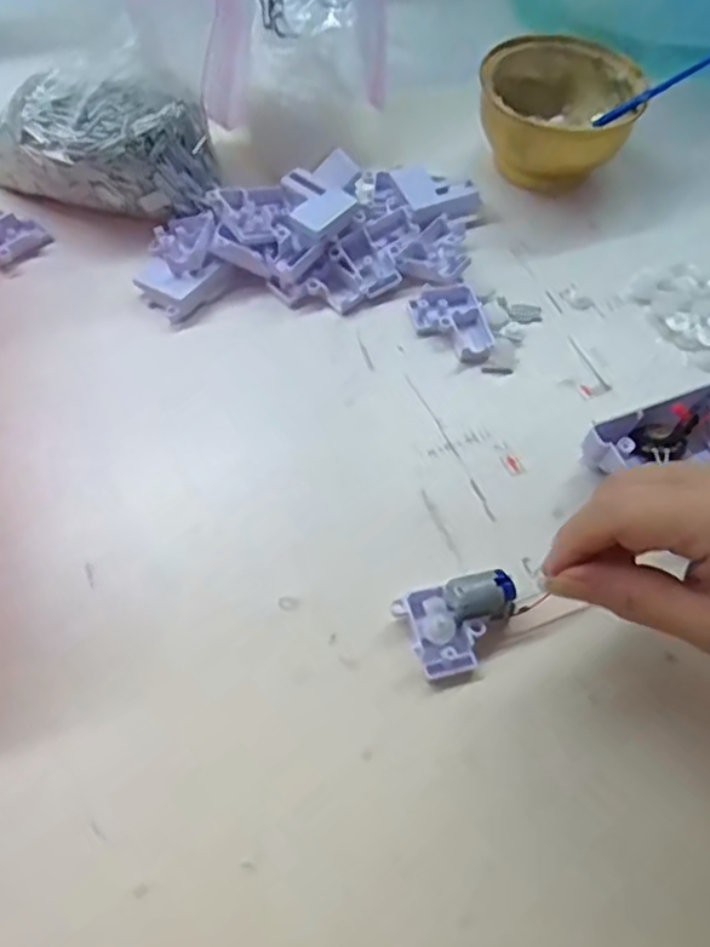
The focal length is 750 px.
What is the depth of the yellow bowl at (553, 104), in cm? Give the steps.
Opposite edges: (480, 108), (645, 108)
Actual size ~ 10.4 cm
Size in pixels = 645 - 480 = 165 px
Distance = focal length * actual size / size in pixels = 750 * 10.4 / 165 = 47.3 cm
